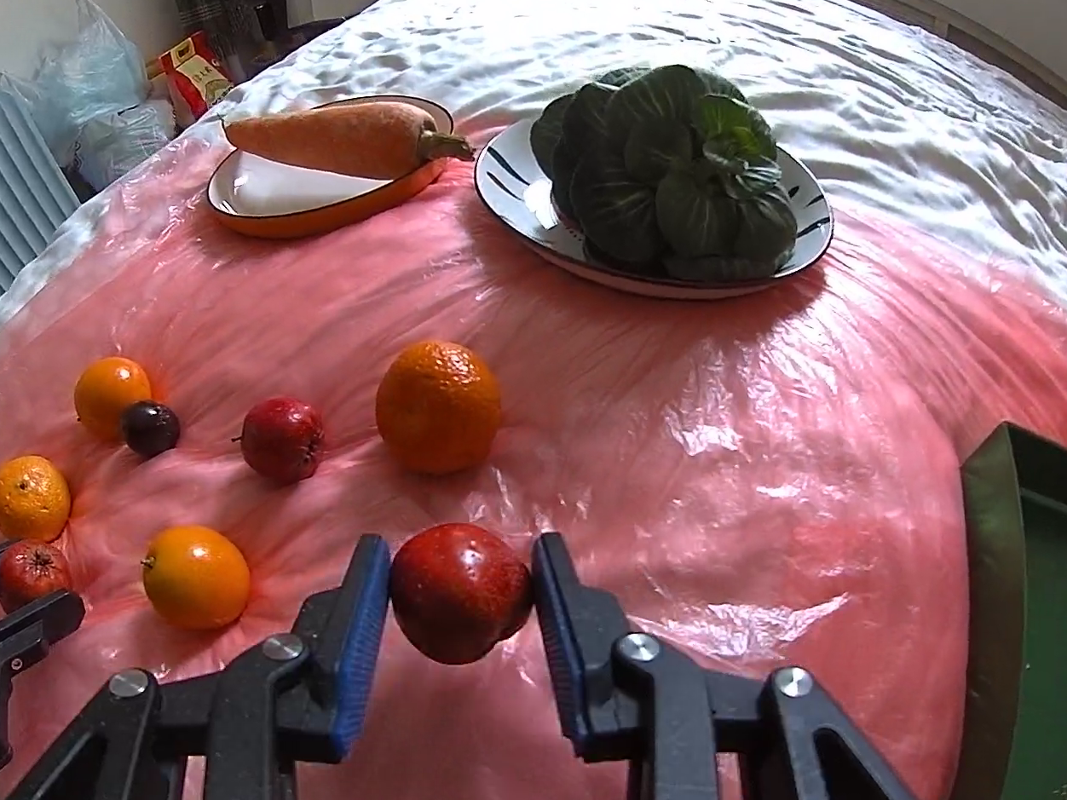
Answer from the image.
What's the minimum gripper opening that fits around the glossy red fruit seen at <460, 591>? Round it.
Approximately 3 centimetres.

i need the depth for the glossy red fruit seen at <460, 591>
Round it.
Approximately 11 centimetres.

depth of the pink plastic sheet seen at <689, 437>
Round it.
Approximately 16 centimetres.

